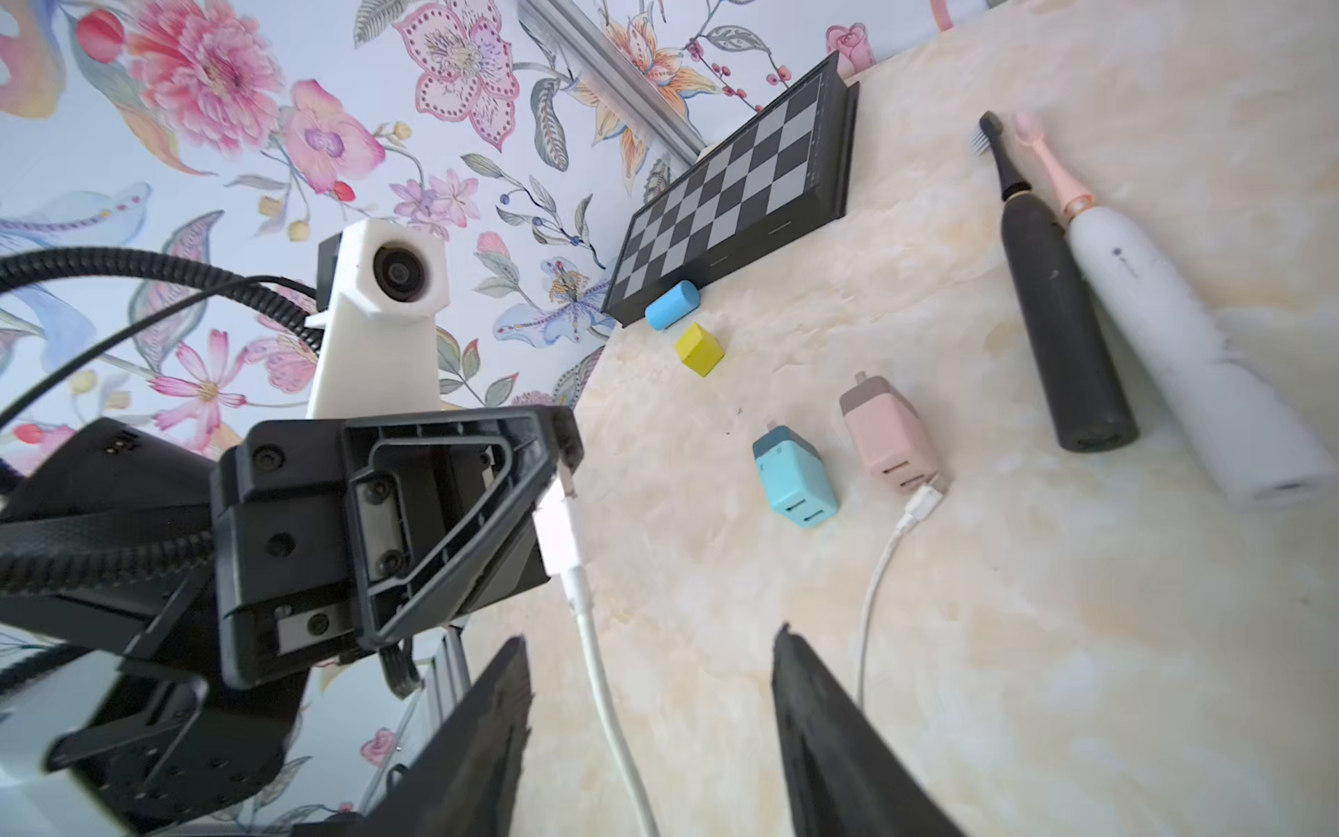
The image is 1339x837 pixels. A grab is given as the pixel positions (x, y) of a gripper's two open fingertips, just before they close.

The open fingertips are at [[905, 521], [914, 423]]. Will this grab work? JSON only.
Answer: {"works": false, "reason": "finger_hits_object"}

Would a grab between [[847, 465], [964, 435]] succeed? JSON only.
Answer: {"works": true}

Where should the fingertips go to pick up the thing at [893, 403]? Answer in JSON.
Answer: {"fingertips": [[836, 469], [974, 410]]}

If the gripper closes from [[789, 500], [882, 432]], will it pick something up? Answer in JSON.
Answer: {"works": false, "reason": "blocked"}

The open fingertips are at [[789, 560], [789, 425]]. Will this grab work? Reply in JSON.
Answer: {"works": true}

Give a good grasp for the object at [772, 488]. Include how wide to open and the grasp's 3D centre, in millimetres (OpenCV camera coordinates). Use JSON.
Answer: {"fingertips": [[806, 424], [806, 552]], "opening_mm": 79, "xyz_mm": [94, 47, 289]}

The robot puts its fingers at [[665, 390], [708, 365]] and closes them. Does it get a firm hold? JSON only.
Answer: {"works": false, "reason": "finger_hits_object"}

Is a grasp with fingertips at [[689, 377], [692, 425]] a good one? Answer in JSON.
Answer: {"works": false, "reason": "finger_hits_object"}

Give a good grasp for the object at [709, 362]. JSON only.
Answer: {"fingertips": [[688, 376], [726, 334]]}

